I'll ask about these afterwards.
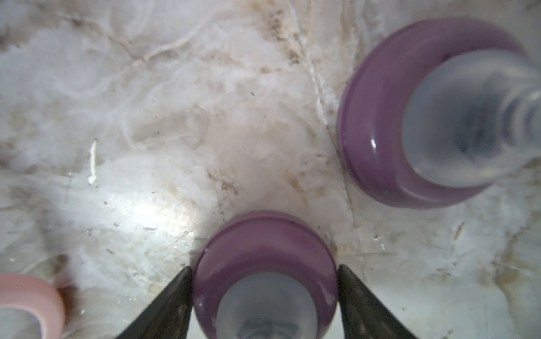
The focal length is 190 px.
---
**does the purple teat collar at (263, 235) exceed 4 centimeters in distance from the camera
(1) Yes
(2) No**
1

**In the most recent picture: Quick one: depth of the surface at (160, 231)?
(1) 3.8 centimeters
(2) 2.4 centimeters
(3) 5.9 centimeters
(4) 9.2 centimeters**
4

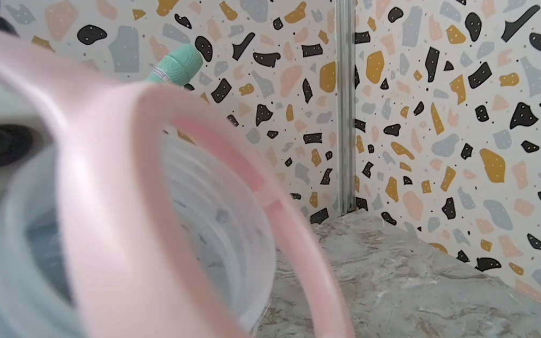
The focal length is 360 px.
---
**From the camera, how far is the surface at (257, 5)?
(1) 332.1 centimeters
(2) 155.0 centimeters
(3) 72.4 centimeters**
3

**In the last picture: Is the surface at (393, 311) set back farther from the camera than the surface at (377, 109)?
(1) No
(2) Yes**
1

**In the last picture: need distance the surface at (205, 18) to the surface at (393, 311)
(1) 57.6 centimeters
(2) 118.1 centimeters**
1

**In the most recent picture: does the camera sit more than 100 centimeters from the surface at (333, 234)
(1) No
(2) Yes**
1

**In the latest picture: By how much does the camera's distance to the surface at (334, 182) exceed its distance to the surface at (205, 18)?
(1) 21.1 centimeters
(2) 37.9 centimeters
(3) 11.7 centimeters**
1

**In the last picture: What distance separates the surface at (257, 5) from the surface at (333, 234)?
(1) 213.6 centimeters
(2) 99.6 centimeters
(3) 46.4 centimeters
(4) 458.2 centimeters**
3

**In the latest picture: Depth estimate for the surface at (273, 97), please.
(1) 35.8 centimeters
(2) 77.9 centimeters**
2

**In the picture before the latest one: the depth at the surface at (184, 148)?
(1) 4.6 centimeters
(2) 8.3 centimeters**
2

